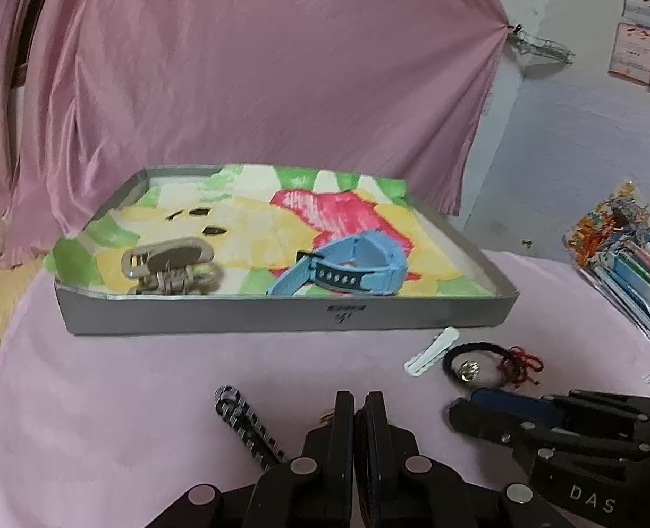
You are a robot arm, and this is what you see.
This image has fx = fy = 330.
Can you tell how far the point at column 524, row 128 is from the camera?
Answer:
About 114.0 cm from the camera.
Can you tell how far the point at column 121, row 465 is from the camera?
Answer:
About 10.5 cm from the camera.
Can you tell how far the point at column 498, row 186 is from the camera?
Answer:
About 129.2 cm from the camera.
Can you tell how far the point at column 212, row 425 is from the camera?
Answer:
About 13.7 cm from the camera.
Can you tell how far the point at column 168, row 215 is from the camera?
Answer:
About 30.3 cm from the camera.
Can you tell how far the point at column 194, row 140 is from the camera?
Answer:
About 84.0 cm from the camera.
